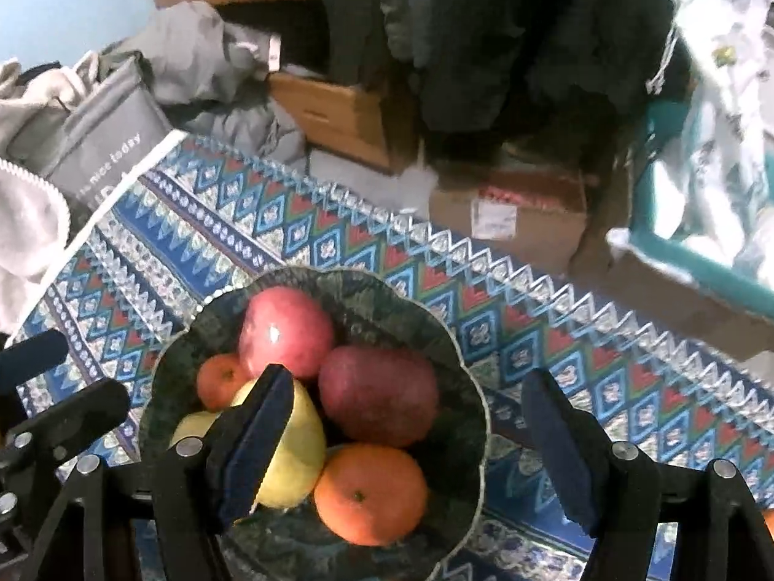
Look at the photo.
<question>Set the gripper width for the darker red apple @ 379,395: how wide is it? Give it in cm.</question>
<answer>7 cm</answer>
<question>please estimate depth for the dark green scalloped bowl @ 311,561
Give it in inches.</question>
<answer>8 in</answer>
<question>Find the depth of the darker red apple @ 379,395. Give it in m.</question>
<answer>0.20 m</answer>
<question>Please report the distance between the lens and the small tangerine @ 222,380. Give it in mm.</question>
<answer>236 mm</answer>
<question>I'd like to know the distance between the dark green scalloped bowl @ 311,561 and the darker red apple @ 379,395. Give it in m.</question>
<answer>0.14 m</answer>
